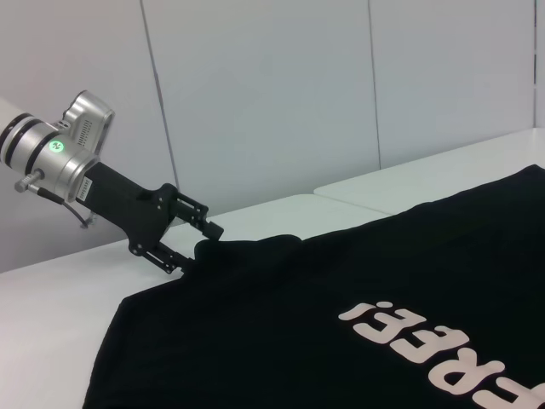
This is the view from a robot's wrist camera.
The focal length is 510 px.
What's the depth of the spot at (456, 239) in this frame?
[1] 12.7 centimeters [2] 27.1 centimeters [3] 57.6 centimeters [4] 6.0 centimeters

[3] 57.6 centimeters

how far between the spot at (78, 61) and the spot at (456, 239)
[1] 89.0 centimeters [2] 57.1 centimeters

[2] 57.1 centimeters

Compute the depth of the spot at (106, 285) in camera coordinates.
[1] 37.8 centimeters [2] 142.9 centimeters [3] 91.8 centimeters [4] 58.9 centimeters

[4] 58.9 centimeters

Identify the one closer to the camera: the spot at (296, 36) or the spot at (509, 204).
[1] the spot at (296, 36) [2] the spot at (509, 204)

[2] the spot at (509, 204)

